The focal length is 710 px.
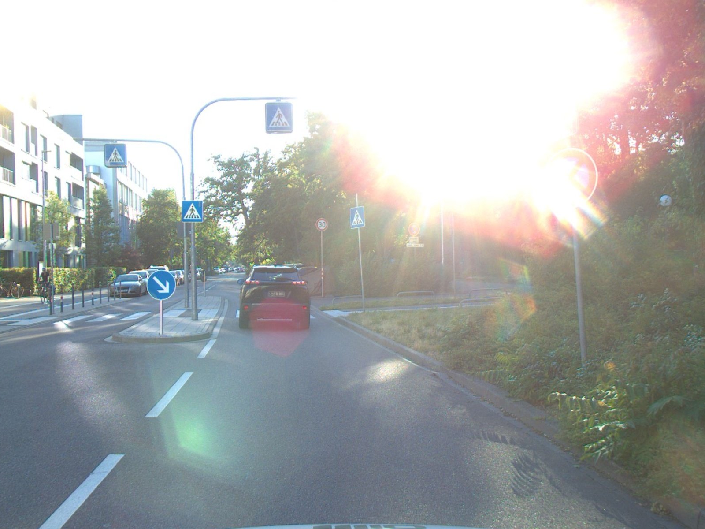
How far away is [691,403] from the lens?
4.53 metres

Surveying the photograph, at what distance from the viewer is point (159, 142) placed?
88.2 feet

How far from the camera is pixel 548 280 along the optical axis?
14.2m

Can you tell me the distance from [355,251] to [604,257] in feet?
102

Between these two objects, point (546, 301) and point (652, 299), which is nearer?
point (652, 299)

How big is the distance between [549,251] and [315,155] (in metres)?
23.5

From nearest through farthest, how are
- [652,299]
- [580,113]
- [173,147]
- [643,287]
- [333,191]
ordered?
[652,299], [643,287], [173,147], [580,113], [333,191]

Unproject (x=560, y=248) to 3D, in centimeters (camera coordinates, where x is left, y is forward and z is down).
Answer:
(-401, 1384, -29)

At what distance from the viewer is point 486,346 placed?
9443mm

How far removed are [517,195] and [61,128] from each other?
163ft

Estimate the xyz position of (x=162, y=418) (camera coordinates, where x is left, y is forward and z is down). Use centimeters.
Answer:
(183, 682, 141)

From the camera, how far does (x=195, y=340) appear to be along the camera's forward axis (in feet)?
47.3

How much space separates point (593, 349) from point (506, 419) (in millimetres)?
1581

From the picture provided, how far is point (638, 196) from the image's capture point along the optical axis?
1459 inches

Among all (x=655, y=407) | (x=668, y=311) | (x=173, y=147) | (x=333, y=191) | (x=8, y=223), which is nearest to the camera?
(x=655, y=407)

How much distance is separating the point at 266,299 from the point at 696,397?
12.8 meters

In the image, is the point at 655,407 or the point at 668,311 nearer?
the point at 655,407

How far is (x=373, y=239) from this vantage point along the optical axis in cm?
4311

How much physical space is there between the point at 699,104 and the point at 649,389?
755 cm

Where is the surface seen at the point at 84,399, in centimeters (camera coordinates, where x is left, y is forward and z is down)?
(294, 773, 141)

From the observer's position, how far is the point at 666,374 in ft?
16.1

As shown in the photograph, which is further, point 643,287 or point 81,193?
point 81,193

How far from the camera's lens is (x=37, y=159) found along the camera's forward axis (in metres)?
58.2
